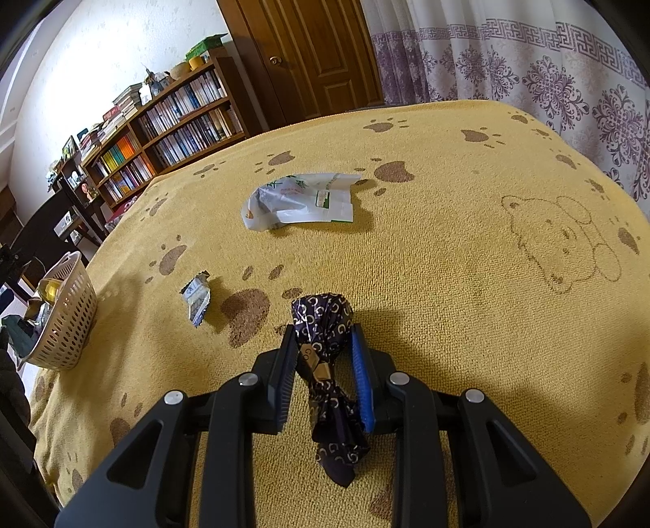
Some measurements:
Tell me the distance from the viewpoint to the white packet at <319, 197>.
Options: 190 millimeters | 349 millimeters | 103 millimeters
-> 190 millimeters
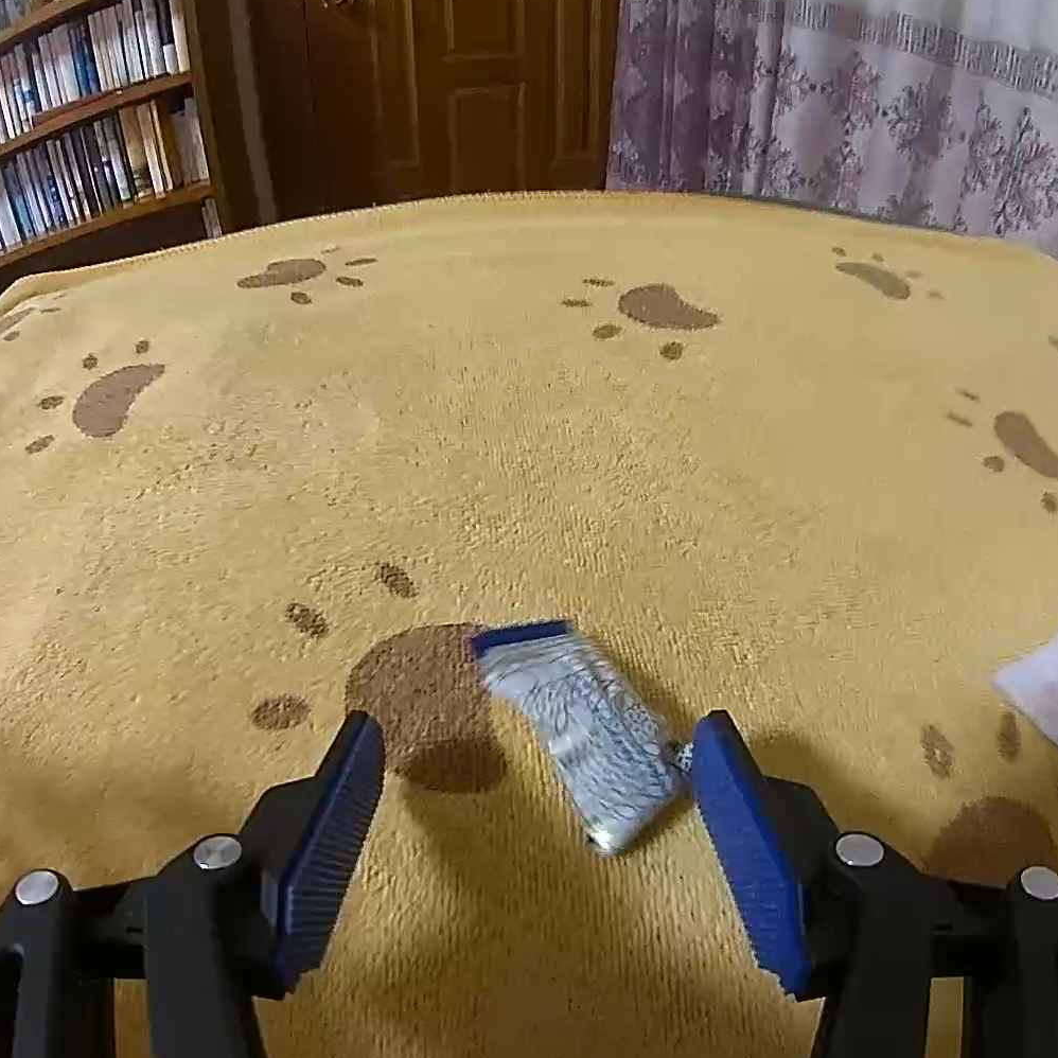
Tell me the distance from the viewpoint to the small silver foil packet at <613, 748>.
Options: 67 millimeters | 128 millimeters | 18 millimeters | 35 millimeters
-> 128 millimeters
